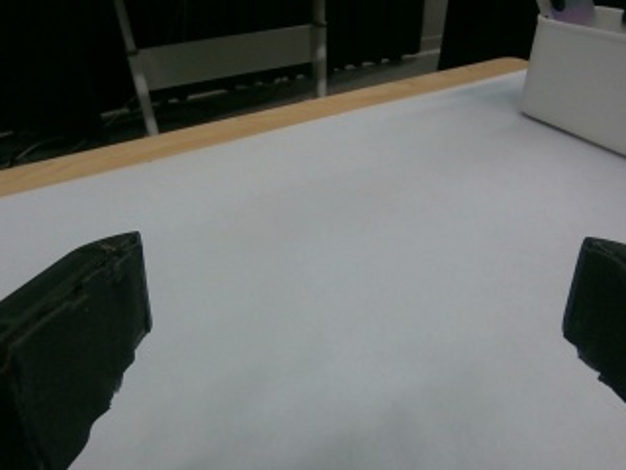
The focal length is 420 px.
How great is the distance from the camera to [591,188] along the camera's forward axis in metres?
0.333

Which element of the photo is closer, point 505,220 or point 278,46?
point 505,220

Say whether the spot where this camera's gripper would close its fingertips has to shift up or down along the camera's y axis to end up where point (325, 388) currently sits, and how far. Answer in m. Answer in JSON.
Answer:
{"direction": "down", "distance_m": 0.066}

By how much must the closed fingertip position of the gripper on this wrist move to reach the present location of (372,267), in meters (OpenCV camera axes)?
(0.026, 0.013, 0.152)

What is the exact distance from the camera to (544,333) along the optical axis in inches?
8.77

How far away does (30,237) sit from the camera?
0.945 ft

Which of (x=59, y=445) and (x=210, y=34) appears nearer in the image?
(x=59, y=445)

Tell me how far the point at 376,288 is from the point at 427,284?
0.031 m

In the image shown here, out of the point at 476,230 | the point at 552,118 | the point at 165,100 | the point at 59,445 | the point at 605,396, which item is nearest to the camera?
the point at 59,445

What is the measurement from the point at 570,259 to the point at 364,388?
16.7 cm

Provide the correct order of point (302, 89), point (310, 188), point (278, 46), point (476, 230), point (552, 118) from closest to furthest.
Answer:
point (476, 230), point (310, 188), point (552, 118), point (278, 46), point (302, 89)

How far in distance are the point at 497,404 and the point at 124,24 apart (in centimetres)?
159.0

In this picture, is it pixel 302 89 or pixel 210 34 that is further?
pixel 302 89

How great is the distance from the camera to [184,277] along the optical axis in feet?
0.846

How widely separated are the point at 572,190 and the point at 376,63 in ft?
7.825

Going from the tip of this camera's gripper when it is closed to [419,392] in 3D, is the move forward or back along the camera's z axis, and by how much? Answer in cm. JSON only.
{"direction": "forward", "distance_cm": 8.4}

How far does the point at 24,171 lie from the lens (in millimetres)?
399

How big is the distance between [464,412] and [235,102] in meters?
2.069

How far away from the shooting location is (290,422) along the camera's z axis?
186mm

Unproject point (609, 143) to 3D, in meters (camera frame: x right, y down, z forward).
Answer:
(0.266, -0.082, 0.376)

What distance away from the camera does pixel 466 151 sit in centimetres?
38.4

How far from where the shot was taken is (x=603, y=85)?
363 millimetres

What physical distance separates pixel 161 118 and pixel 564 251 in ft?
6.355

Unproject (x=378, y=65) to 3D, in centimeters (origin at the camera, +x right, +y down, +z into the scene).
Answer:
(38.9, -100.3, 250.3)

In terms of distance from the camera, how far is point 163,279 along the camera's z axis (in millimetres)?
257

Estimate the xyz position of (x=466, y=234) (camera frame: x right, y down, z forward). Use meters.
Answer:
(0.105, -0.001, 0.290)

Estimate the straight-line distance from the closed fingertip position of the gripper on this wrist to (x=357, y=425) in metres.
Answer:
0.105
